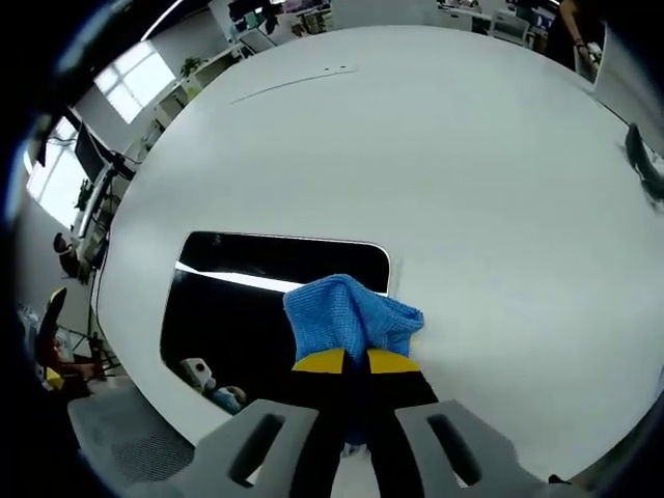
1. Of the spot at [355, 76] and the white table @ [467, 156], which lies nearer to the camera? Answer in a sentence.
That's the white table @ [467, 156].
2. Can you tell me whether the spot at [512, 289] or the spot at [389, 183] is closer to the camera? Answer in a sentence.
The closer one is the spot at [512, 289].
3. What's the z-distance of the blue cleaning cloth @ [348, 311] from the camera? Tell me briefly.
About 10.9 centimeters.
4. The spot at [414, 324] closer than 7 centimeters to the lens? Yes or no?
no
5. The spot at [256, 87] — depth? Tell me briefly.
Somewhere near 34.6 centimeters.
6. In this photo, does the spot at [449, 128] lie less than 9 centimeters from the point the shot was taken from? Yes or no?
no
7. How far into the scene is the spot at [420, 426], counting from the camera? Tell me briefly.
4.6 centimeters or so.
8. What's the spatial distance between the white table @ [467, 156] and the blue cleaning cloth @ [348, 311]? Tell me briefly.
About 18.0 centimeters apart.
